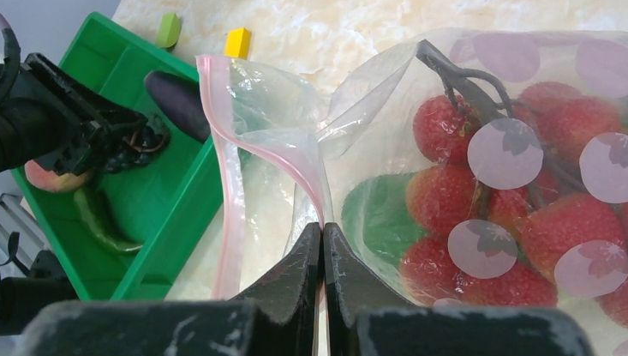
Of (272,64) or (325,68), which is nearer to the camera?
(325,68)

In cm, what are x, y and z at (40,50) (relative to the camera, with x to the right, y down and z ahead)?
(-44.9, -21.0, 62.9)

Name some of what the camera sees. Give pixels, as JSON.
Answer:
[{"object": "zipper", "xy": [227, 142]}, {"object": "zip-top bag", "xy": [363, 99]}, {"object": "green bok choy", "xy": [373, 214]}]

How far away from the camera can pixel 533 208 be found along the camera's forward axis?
0.13 metres

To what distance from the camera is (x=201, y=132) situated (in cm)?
37.9

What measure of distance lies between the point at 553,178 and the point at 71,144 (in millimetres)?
400

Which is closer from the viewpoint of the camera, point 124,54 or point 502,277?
point 502,277

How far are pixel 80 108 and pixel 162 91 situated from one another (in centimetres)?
8.4

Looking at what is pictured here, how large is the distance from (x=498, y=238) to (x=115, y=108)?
1.343ft

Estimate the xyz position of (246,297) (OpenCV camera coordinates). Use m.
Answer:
(-0.014, 0.025, 0.079)

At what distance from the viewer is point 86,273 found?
384 millimetres

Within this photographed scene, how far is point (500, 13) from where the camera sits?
0.948ft

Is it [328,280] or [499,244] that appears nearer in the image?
[328,280]

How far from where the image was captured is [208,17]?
0.49 m

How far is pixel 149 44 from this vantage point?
16.86 inches

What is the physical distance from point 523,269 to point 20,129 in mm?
387

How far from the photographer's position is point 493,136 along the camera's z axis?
135 mm

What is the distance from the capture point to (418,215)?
0.15m
